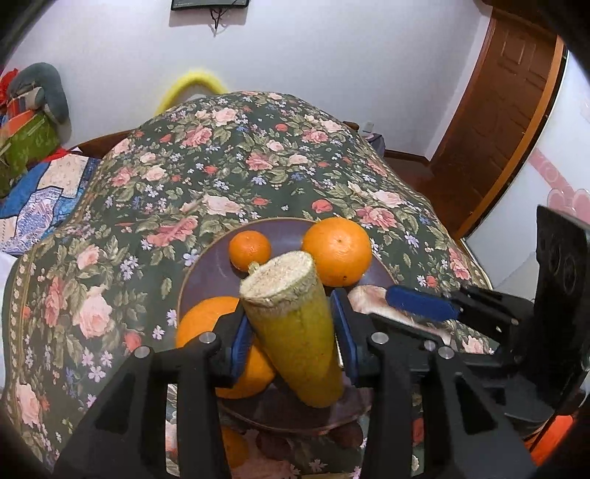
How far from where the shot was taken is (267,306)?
0.079 metres

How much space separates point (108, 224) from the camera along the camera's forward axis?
0.204m

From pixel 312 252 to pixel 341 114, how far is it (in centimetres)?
155.8

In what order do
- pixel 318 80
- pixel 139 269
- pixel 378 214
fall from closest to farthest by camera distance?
pixel 139 269 → pixel 378 214 → pixel 318 80

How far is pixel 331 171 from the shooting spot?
14.21 inches

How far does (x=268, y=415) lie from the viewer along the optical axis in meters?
0.116

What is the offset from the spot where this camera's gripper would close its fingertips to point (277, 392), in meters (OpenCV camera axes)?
(-0.013, 0.075, 0.003)

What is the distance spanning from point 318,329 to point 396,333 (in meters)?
0.059

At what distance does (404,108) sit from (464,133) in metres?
0.630

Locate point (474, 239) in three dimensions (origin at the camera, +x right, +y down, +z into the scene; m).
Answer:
(1.087, 0.011, 1.064)

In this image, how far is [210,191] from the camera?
0.973 feet

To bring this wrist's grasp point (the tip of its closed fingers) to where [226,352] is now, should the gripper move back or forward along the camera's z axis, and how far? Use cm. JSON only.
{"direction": "back", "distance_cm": 5.9}

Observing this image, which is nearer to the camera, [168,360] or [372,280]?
[168,360]

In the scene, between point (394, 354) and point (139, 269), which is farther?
point (139, 269)

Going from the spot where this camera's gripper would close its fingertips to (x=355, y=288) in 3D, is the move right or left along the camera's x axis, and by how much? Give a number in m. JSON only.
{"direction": "right", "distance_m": 0.052}

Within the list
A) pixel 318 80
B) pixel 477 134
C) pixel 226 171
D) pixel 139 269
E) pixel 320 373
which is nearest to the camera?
pixel 320 373

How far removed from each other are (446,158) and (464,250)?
3.595 feet

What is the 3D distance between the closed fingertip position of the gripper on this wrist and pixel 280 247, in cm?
9.1

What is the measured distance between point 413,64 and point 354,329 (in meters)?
1.908

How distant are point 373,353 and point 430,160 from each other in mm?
2433

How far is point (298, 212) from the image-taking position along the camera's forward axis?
0.898 ft

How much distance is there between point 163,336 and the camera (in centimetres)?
14.1

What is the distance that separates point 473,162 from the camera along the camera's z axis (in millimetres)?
1439

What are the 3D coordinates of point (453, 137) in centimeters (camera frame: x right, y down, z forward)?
(146.2, -93.4, 158.5)

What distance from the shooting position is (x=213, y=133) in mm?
400

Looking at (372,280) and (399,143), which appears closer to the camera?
(372,280)

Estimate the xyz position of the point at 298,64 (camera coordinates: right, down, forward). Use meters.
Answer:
(0.016, -1.023, 1.057)
